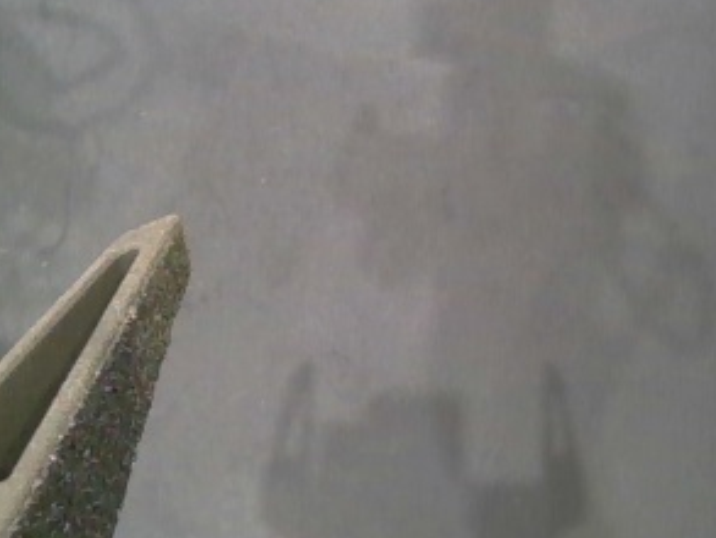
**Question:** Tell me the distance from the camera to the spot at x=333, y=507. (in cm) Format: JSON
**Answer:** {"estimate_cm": 33}

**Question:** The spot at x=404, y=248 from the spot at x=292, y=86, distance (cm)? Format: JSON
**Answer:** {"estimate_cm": 9}

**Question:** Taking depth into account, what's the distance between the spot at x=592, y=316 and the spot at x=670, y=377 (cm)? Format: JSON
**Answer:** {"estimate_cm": 4}

